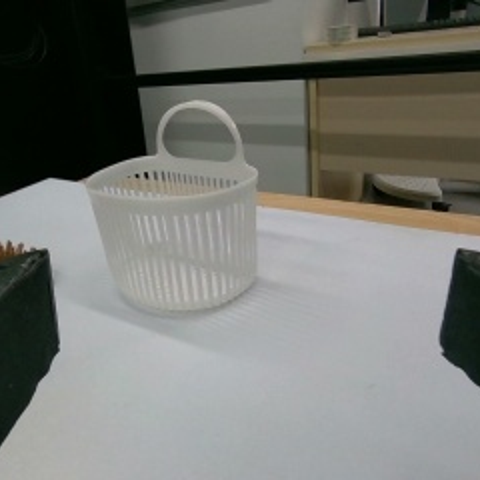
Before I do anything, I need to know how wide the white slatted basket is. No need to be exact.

around 5 inches

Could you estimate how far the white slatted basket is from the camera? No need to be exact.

around 12 inches

